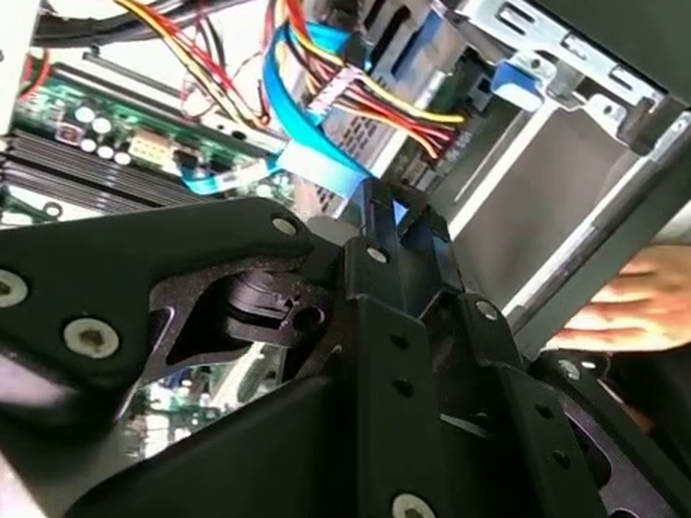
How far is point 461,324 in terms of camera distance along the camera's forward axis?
0.404 ft

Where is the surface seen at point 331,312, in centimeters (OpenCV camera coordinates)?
(-0.3, 1.0, 11.6)

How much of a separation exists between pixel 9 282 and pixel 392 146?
15.9 cm

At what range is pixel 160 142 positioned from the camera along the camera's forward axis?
32.7 centimetres

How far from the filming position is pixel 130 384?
69 millimetres

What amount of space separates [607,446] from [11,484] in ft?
0.308

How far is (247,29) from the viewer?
1.023 feet

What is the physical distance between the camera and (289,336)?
114 millimetres

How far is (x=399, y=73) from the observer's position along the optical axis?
0.746ft

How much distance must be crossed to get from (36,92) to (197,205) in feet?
0.825

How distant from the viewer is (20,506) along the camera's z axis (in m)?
0.064

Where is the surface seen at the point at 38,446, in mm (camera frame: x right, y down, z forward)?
(-35, 22, 68)

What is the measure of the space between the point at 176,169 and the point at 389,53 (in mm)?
152

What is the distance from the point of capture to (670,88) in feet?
0.614

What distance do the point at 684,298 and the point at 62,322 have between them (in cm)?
49.3

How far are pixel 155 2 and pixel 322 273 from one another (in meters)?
0.196

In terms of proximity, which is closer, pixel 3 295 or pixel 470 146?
pixel 3 295

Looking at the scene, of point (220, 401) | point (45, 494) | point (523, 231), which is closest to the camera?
point (45, 494)

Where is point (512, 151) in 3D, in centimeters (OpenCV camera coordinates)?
(6.0, -3.9, 21.5)

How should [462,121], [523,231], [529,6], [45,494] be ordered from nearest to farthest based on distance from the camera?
1. [45,494]
2. [529,6]
3. [462,121]
4. [523,231]

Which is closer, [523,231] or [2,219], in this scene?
[523,231]

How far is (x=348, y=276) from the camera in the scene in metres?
0.111
